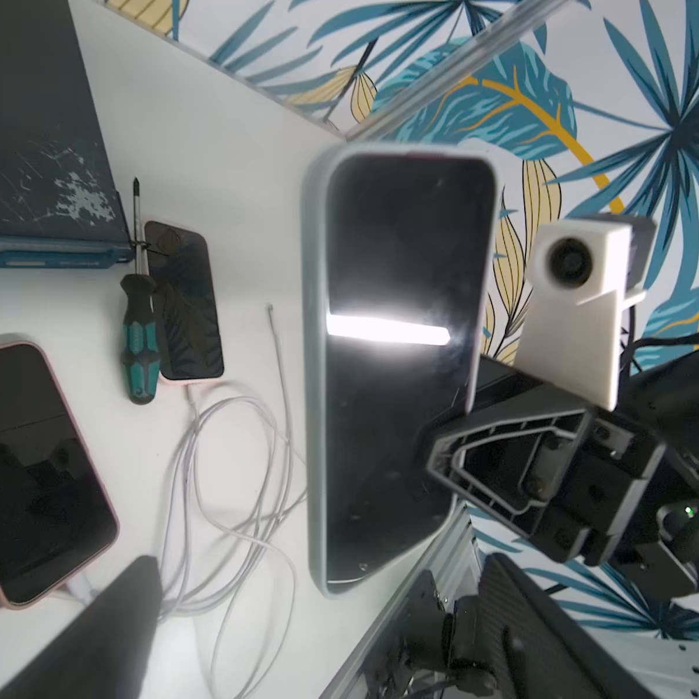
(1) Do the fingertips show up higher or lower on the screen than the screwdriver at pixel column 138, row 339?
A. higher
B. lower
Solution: B
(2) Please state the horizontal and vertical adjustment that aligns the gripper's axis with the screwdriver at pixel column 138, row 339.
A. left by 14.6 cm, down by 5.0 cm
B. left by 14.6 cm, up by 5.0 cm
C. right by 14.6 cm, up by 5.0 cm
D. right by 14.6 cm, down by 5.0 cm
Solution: A
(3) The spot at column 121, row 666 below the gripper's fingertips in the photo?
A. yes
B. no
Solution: A
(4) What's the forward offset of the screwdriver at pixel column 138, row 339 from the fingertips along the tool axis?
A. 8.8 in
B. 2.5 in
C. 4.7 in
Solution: A
